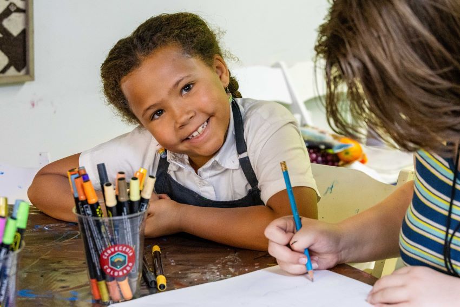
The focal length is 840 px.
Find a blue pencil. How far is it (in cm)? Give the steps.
Position in the image: (295, 214)
Edge pixels: (282, 162), (311, 281)
Apparent span = sqrt((311 - 282)^2 + (281 - 162)^2) = 122 px
Physical span ≈ 15.3 cm
Distance = focal length * physical span / apparent span = 840 * 15.3 / 122 = 105.3 cm
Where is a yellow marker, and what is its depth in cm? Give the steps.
Position in the image: (158, 268)
Edge pixels: (155, 245), (162, 290)
Apparent span = sqrt((162 - 155)^2 + (290 - 245)^2) = 46 px
Physical span ≈ 5.8 cm
Distance = focal length * physical span / apparent span = 840 * 5.8 / 46 = 105.9 cm
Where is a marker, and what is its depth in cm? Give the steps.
Position in the image: (92, 247)
Edge pixels: (79, 177), (103, 300)
Apparent span = sqrt((103 - 79)^2 + (300 - 177)^2) = 125 px
Physical span ≈ 14.6 cm
Distance = focal length * physical span / apparent span = 840 * 14.6 / 125 = 98.1 cm
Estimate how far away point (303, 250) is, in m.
1.051
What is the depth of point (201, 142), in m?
1.317
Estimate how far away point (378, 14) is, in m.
0.831
